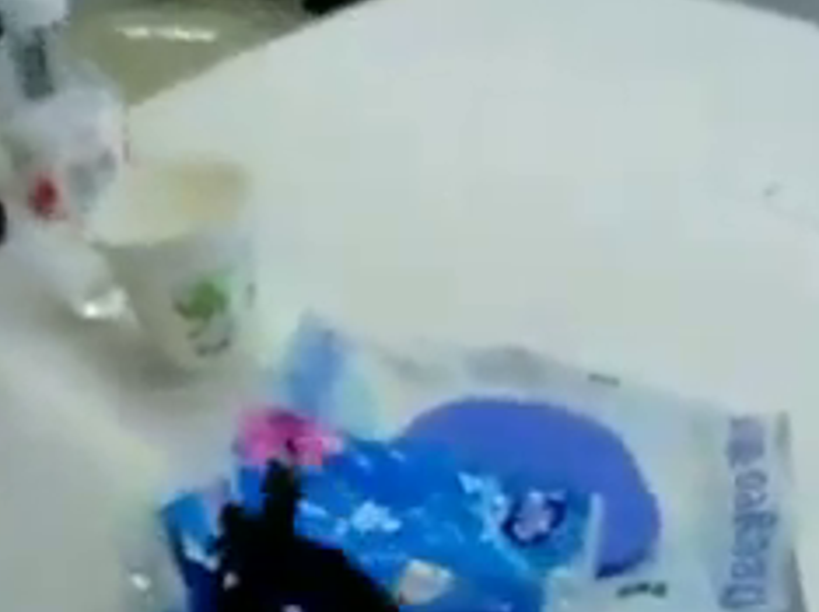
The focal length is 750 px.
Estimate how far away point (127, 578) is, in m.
0.26
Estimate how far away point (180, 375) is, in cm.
33.9
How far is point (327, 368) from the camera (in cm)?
31.0
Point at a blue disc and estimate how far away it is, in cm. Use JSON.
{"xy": [516, 435], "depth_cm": 27.4}
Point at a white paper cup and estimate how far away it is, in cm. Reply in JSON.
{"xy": [166, 225], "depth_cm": 30.0}
